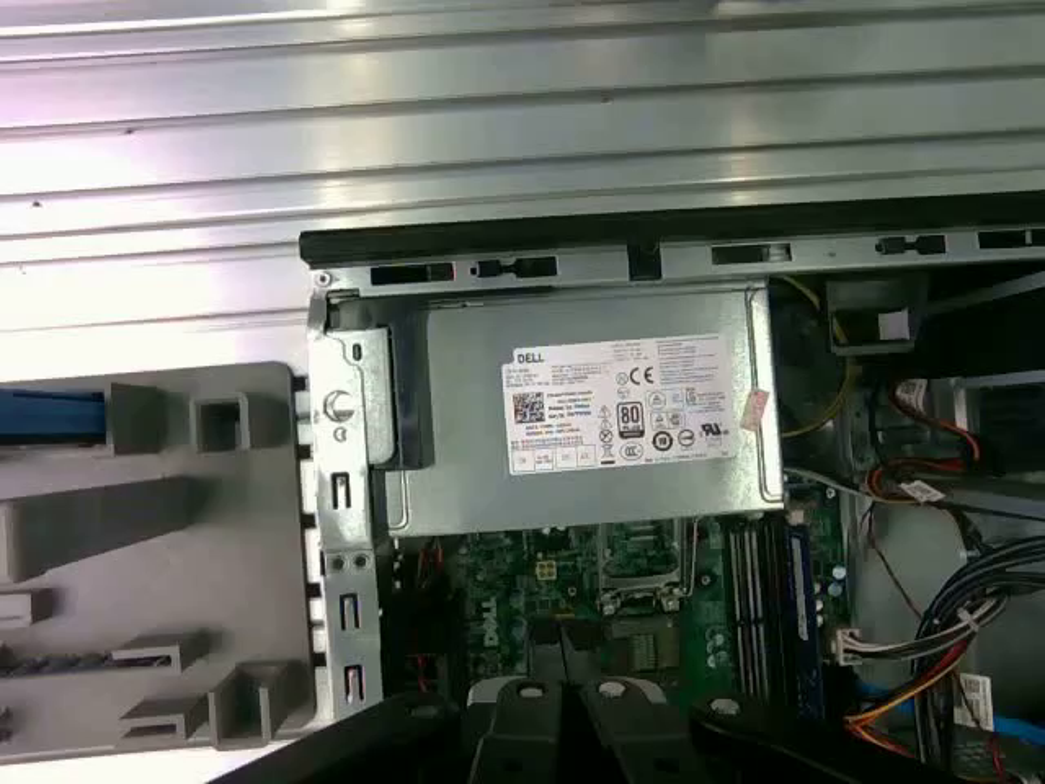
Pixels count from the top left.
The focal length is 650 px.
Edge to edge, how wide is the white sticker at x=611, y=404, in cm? 4.2
